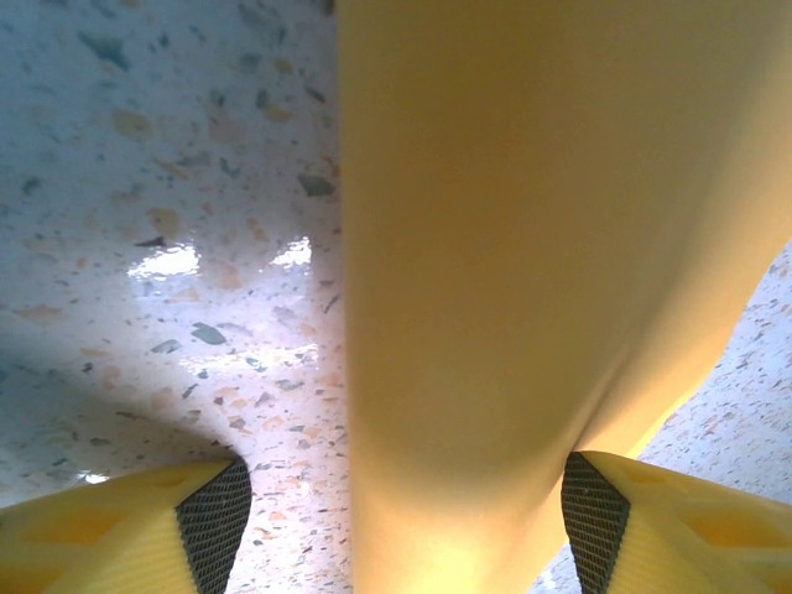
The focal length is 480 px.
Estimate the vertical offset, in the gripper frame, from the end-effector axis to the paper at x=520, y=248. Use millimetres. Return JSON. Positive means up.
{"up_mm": 48}
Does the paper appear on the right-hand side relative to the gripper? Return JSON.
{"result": true}
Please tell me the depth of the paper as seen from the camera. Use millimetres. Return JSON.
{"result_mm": 67}
